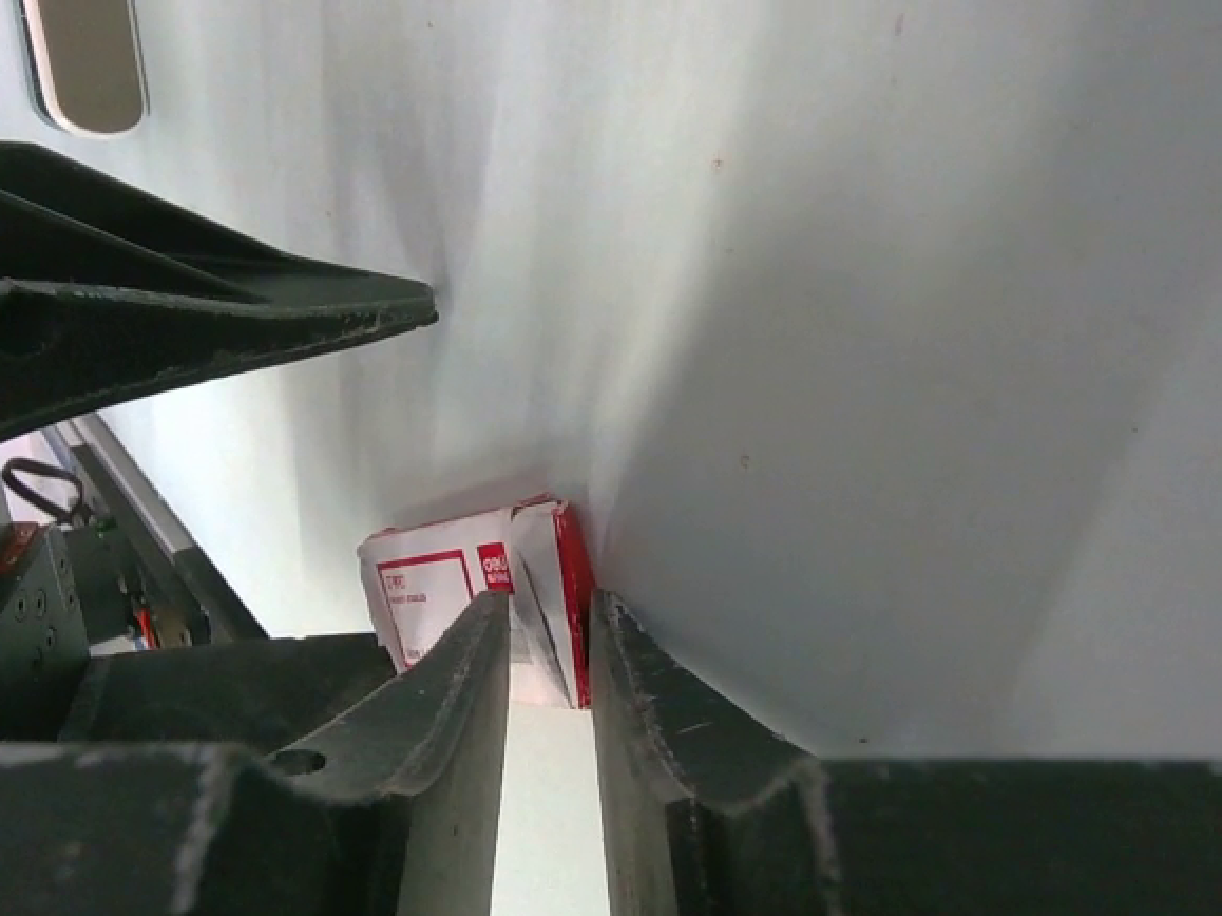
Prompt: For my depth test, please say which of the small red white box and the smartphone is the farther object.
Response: The smartphone.

